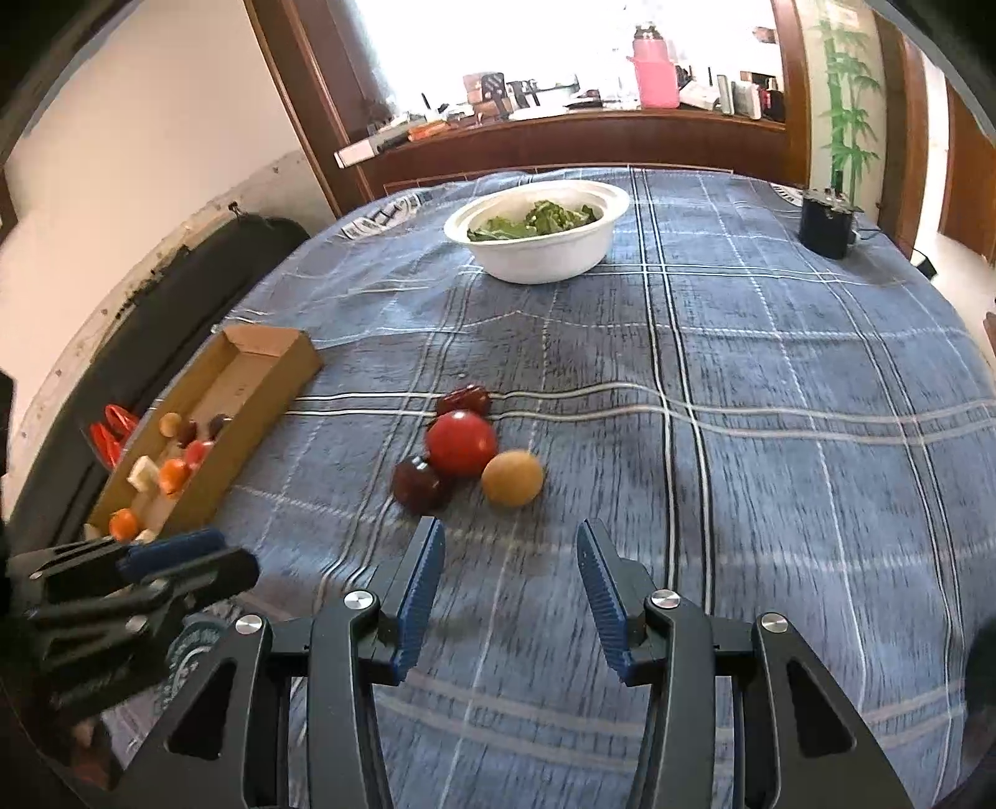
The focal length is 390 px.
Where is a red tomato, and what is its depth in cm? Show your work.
Pixel: (461, 442)
Opposite edges: (439, 471), (480, 418)
Apparent span = √((480 - 439)² + (471 - 418)²) = 67 px
Actual span ≈ 3.2 cm
Depth = focal length · actual span / apparent span = 390 · 3.2 / 67 = 18.6 cm
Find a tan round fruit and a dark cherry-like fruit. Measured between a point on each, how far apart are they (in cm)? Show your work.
Tan round fruit: at (513, 476), depth ≈ 16.2 cm
Dark cherry-like fruit: at (420, 487), depth ≈ 17.5 cm
Gap in the image plane ≈ 4.4 cm
Depth gap = 17.5 - 16.2 = 1.3 cm
Distance = √(gap in the image plane² + depth gap²) = √(4.4² + 1.3²) = 4.6 cm
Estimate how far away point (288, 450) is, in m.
0.239
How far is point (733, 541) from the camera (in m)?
0.134
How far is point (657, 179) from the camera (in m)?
0.379
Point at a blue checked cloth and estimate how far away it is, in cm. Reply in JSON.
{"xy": [772, 422], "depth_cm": 16.3}
